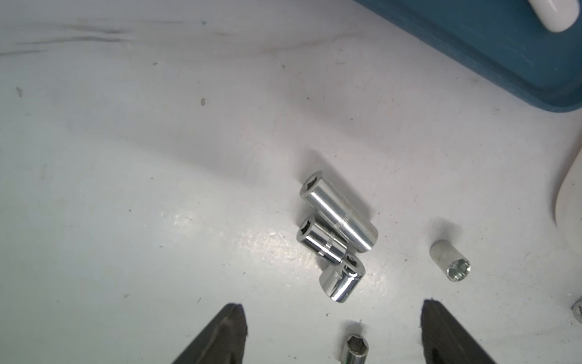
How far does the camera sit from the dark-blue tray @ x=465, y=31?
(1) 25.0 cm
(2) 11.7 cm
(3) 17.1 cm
(2) 11.7 cm
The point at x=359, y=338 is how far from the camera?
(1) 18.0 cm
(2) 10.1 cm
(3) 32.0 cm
(1) 18.0 cm
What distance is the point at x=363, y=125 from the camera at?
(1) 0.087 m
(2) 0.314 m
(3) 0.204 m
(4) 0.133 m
(4) 0.133 m
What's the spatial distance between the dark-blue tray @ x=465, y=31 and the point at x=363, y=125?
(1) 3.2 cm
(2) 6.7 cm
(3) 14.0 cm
(2) 6.7 cm
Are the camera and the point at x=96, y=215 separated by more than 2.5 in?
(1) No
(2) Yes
(2) Yes
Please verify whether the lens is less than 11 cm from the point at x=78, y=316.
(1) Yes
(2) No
(2) No
